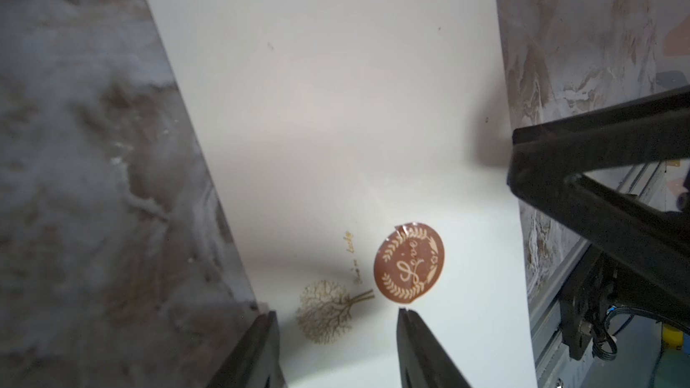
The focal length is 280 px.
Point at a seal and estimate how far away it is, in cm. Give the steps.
Location: (408, 262)
Edges: (382, 294), (436, 231)
Span in the image = √((436 - 382)² + (294 - 231)²) = 83 px
Physical span ≈ 3.4 cm
Depth = focal length · physical span / span in the image = 280 · 3.4 / 83 = 11.5 cm
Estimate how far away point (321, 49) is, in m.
0.093
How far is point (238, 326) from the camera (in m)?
0.090
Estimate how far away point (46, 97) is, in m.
0.064
